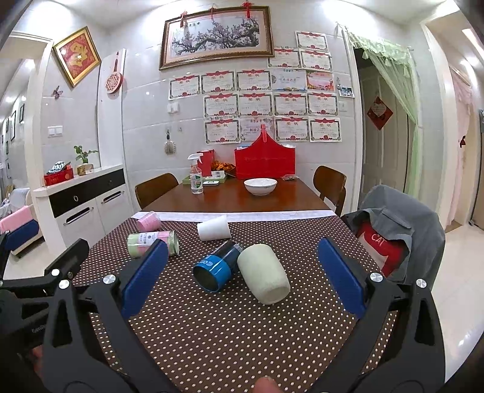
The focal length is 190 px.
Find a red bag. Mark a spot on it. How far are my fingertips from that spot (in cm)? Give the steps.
Where the fingertips would meet: pixel (245, 238), depth ~ 12.9 cm
Red bag: pixel (265, 162), depth ~ 124.6 cm
Forward = object depth - fingertip depth = 124.6 - 12.9 = 111.7 cm
Right of the fingertips ~ 14.4 cm
Down from the fingertips ~ -20.2 cm
Straight-line distance = sqrt(forward**2 + right**2 + down**2) = sqrt(111.7**2 + 14.4**2 + (-20.2)**2) = 114.4 cm
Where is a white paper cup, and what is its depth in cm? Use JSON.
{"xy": [213, 231], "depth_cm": 50.4}
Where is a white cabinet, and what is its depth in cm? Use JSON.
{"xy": [85, 196], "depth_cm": 100.7}
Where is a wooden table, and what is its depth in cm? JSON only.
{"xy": [236, 196], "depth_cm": 91.8}
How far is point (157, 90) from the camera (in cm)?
133.0
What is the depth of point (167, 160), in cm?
148.7
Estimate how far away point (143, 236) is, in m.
0.42
